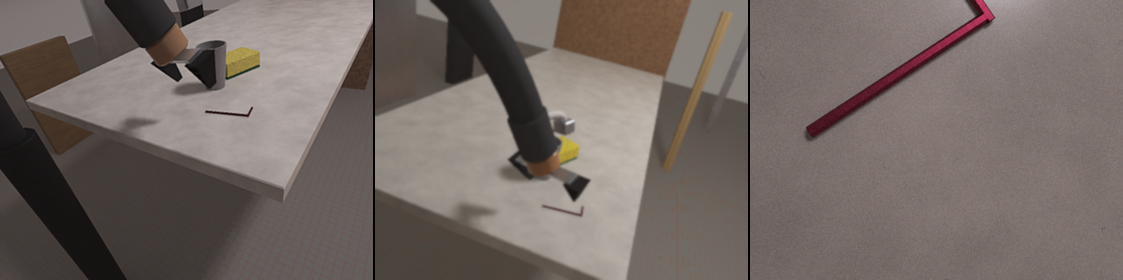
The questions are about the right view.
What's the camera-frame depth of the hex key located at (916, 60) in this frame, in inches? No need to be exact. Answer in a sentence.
The z-distance from the camera to the hex key located at (916, 60) is 7 inches.
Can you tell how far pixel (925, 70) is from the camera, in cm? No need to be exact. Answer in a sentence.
The z-distance from the camera to pixel (925, 70) is 19 centimeters.
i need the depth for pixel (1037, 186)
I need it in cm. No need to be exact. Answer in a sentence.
The distance from the camera to pixel (1037, 186) is 19 centimeters.
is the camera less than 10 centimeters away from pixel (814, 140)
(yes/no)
No
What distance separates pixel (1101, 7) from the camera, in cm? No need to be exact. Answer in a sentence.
From where the picture was taken, pixel (1101, 7) is about 20 centimeters away.
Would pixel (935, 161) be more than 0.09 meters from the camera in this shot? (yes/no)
Yes
